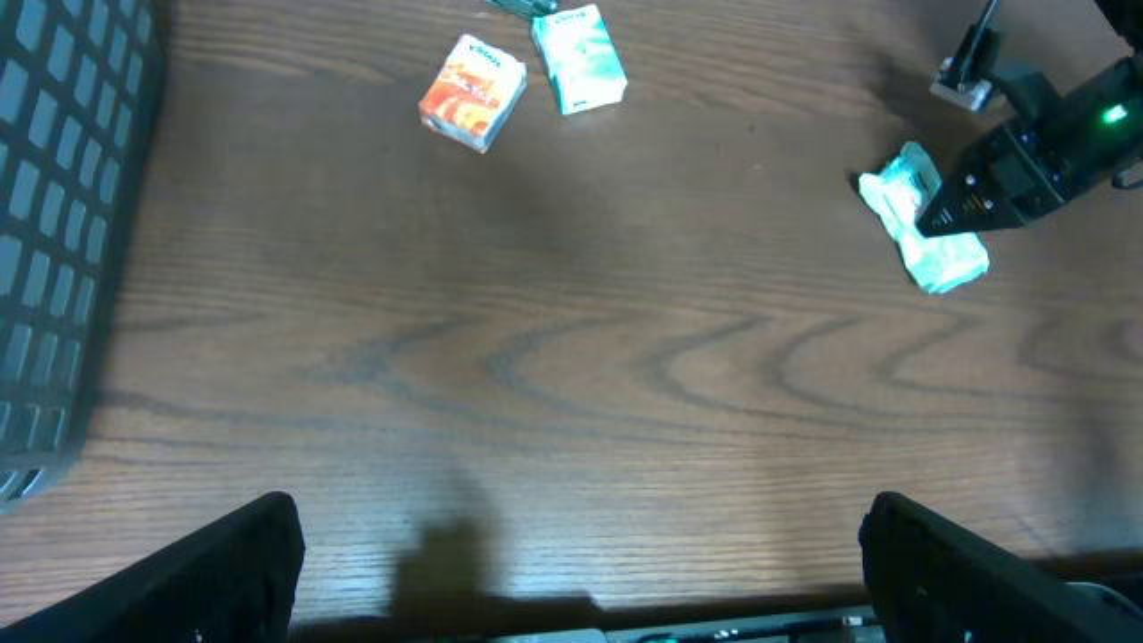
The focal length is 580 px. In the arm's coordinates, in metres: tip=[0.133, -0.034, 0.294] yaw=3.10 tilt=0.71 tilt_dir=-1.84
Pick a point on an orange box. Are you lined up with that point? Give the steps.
Orange box: at (483, 79)
Spot straight below the gripper: (484, 477)
Offset right in the image ≈ -0.015 m
Offset up in the image ≈ 0.281 m
Image right, in the arm's axes = (cos(yaw), sin(yaw)) = (cos(3.10), sin(3.10)) = (-0.999, 0.042)
Image up, in the arm's axes = (-sin(yaw), cos(yaw)) = (-0.042, -0.999)
Move = offset right × image right + offset up × image up = -0.015 × (-0.999, 0.042) + 0.281 × (-0.042, -0.999) = (0.003, -0.281) m
Target = tip + move = (0.133, -0.034) + (0.003, -0.281) = (0.136, -0.315) m
Length of the move = √(0.003² + (-0.281)²) = 0.281 m
Lined up (within 0.02 m)? 0.281 ≥ 0.02, so no
